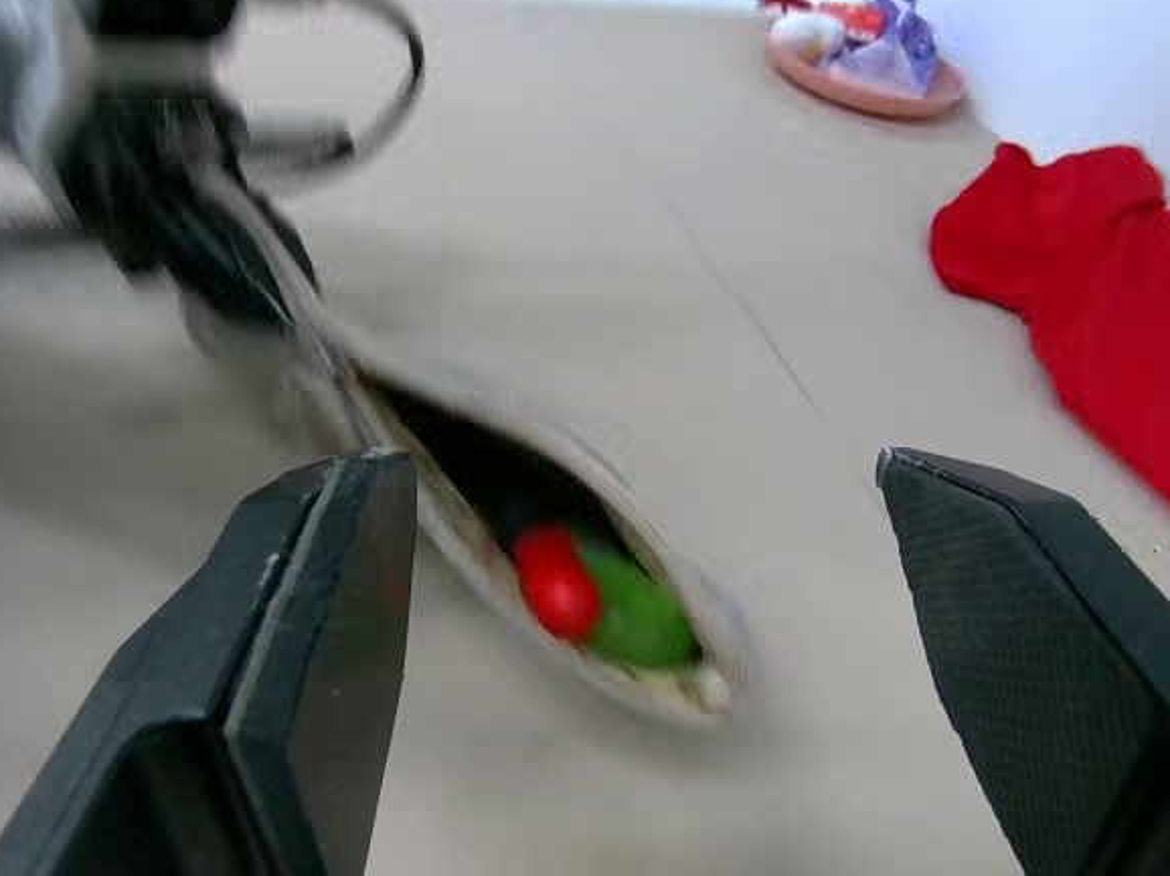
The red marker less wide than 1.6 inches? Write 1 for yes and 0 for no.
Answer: 1
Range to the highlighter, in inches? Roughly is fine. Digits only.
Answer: 9
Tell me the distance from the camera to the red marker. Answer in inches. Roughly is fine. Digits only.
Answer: 9
